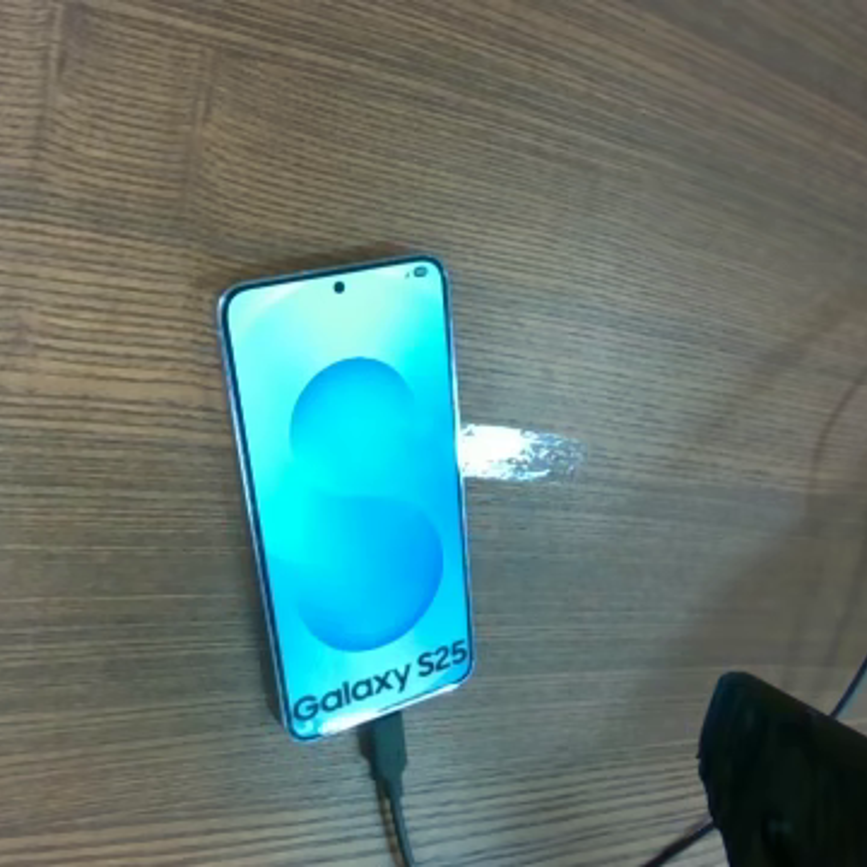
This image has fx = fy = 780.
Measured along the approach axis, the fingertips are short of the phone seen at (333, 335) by 0.140 metres.
